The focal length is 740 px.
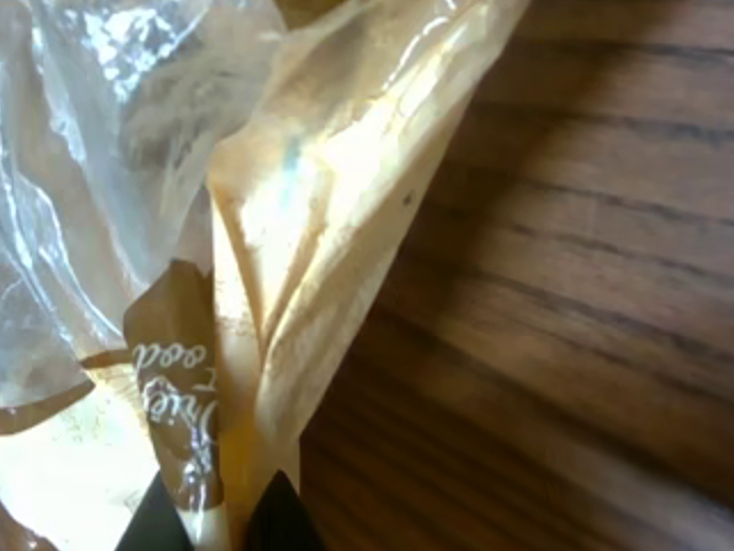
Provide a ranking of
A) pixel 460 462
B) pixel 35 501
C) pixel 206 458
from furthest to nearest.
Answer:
pixel 35 501 > pixel 460 462 > pixel 206 458

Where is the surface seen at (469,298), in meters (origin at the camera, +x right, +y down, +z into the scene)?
(0.014, 0.003, 0.107)

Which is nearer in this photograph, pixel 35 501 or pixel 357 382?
pixel 357 382

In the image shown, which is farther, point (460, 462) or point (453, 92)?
point (460, 462)

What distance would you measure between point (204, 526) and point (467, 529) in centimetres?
5.3

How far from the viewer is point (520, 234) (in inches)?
3.91

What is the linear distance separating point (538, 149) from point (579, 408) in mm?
33

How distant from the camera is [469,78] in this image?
0.285ft

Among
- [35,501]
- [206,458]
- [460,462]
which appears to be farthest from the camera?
[35,501]

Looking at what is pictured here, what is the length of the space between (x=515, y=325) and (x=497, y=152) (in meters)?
0.023

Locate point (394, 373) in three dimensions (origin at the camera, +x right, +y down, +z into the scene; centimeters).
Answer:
(0.4, 1.5, 11.9)

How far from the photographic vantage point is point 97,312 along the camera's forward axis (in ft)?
0.428

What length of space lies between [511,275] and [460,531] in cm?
4.3

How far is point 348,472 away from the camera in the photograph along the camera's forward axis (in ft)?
0.431

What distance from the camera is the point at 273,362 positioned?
8.6cm

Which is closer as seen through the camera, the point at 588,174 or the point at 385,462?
the point at 588,174

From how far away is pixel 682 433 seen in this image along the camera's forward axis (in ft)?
0.305

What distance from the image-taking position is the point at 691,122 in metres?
0.083

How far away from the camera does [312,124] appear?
0.305 ft

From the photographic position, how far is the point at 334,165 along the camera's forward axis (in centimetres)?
9.1

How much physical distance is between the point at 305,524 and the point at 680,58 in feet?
0.203

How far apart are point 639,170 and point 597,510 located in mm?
44

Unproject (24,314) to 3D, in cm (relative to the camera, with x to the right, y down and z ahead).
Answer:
(-7.3, 0.9, 15.0)
